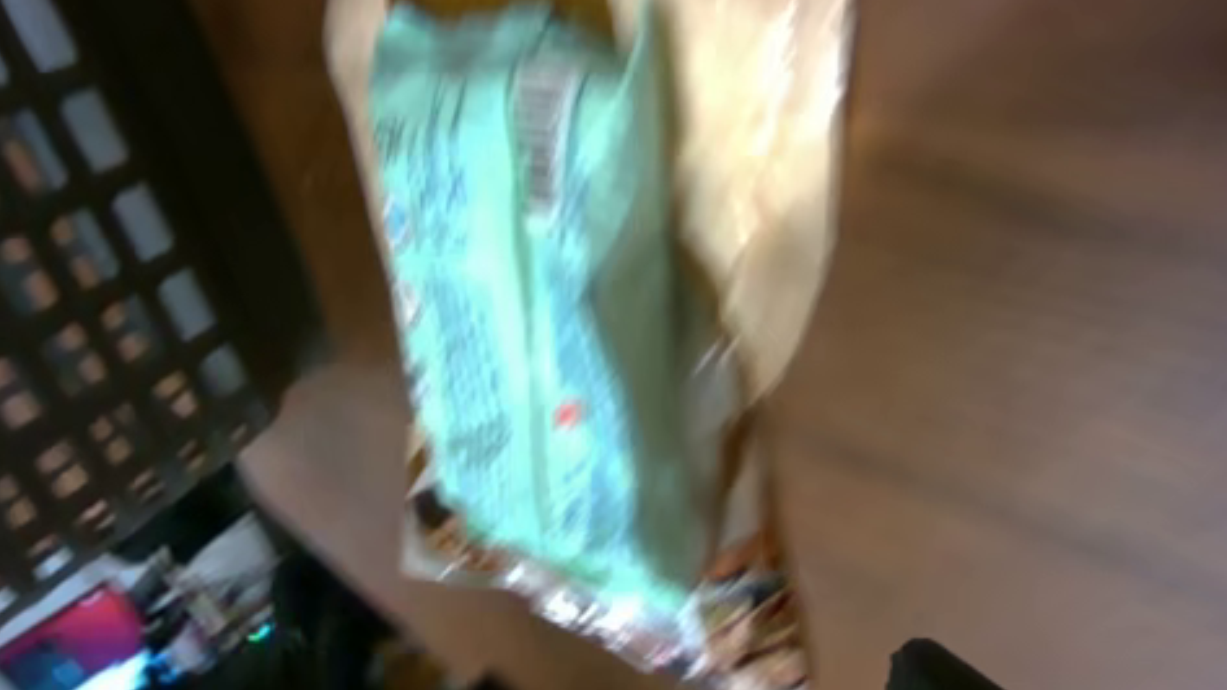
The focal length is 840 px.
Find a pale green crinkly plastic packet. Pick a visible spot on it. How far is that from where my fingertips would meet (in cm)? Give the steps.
Where the fingertips would meet: at (623, 679), depth ≈ 9.5 cm
Pale green crinkly plastic packet: at (520, 115), depth ≈ 14.9 cm
Forward = object depth - fingertip depth = 14.9 - 9.5 = 5.4 cm
Right of the fingertips ≈ -1.9 cm
Down from the fingertips ≈ -8.0 cm
Straight-line distance = √(forward² + right² + down²) = √(5.4² + (-1.9)² + (-8.0)²) = 9.8 cm
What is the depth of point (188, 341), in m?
0.344
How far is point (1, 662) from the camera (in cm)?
296.6
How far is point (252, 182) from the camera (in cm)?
35.5
